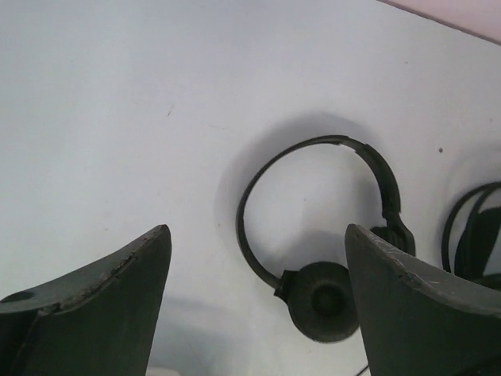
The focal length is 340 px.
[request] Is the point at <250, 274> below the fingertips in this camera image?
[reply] Yes
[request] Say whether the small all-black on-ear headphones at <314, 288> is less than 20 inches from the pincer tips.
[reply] Yes
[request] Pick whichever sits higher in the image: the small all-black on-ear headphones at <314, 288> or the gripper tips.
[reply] The gripper tips
